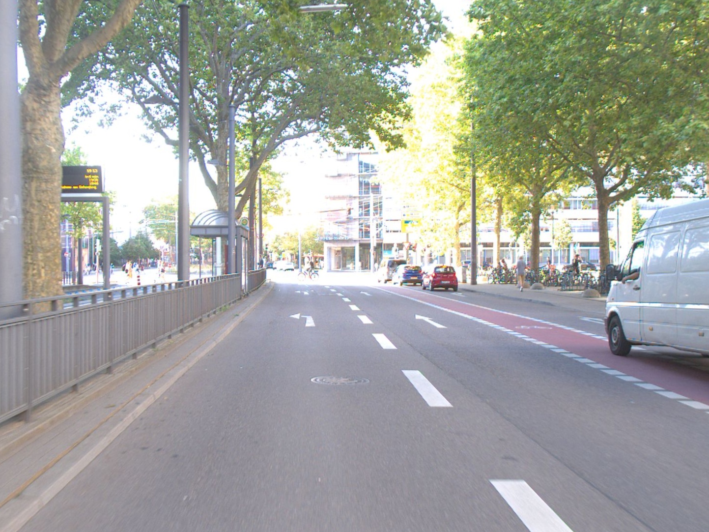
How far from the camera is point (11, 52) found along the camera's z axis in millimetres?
6658

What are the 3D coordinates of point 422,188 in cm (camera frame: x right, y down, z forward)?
(496, -542, 5845)

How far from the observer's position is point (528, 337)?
17.5 metres

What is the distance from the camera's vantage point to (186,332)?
15.3 metres

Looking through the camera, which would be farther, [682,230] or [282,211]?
[282,211]

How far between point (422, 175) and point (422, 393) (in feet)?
160

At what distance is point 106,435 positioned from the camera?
660 centimetres

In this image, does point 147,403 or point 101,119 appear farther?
point 101,119

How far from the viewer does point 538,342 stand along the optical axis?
1622cm

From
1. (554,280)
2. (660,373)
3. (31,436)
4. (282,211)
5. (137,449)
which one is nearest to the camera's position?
(31,436)

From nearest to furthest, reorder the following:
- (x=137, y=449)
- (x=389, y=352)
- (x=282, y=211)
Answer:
1. (x=137, y=449)
2. (x=389, y=352)
3. (x=282, y=211)

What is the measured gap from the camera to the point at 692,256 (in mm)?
11769

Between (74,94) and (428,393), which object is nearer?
(428,393)

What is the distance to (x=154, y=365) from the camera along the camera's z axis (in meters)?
11.1

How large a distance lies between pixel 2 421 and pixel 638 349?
10.9m

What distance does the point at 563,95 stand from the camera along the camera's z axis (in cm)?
2626

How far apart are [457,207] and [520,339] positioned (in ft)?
182

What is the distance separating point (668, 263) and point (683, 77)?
1244 centimetres

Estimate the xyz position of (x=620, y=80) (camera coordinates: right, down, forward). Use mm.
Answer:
(10028, -6657, 30238)

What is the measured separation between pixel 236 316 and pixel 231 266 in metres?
6.97

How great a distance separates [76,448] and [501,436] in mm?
3661

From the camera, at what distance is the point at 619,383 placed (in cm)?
1089

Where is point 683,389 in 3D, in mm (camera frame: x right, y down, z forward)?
(4277, 1529, 10493)
